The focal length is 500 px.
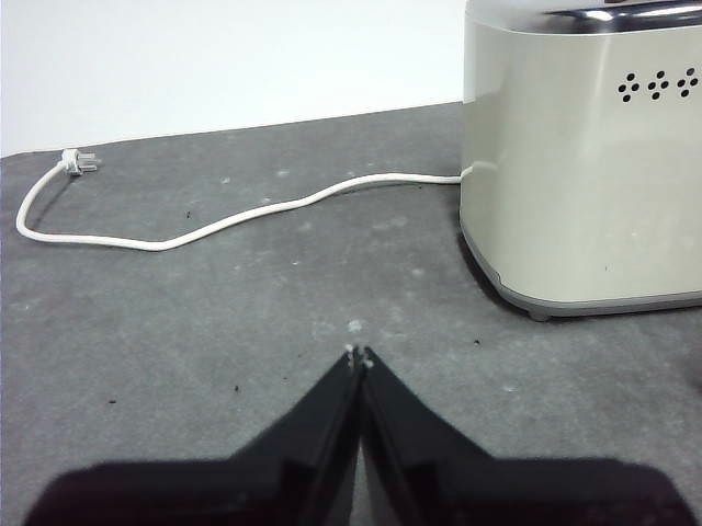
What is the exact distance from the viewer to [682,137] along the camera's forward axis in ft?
0.781

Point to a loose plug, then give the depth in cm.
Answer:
(78,162), 61.5 cm

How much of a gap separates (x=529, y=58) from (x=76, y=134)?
0.673 metres

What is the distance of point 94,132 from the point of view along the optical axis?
0.706m

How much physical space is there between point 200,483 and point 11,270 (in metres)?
0.468

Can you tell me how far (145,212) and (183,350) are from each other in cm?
23.8

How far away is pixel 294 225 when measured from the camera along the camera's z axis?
1.492 feet

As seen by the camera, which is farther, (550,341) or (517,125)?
(550,341)

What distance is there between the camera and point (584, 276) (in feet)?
0.926

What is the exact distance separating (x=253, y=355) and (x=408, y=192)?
0.250 meters

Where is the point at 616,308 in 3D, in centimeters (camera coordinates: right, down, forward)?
(15.2, 2.7, 29.6)

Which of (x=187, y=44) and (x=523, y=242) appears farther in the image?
(x=187, y=44)

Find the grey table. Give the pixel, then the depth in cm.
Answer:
[221, 318], 34.7 cm

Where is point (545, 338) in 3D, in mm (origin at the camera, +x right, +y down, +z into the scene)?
(112, 45, 301)

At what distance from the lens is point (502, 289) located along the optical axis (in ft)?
1.032

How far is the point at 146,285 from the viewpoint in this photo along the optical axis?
39.0 centimetres

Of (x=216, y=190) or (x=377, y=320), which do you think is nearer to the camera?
(x=377, y=320)

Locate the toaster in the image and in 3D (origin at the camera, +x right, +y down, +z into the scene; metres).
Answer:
[587,164], at (0.112, -0.049, 0.246)

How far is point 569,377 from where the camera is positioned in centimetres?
27.4

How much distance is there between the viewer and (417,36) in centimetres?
70.8
